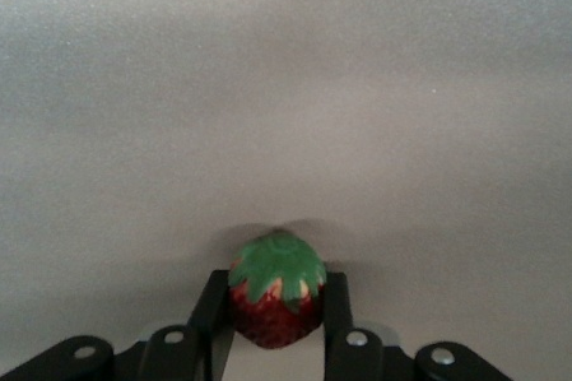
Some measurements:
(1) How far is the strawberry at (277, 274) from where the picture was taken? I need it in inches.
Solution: 5.6in
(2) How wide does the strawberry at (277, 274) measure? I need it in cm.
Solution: 2.7cm
